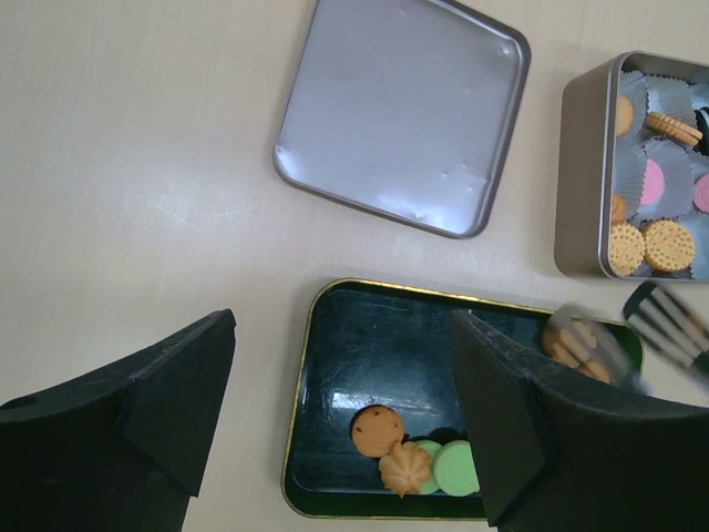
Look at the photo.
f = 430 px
Prompt: The surface at (33,515) is how far from the camera?
Response: Roughly 6.3 centimetres.

Prompt: So how far away from us is the surface at (378,123) in this picture?
Response: 34.3 centimetres or so.

Prompt: If I'm looking through this camera, how far away is the surface at (387,223)?
Response: About 35.1 centimetres from the camera.

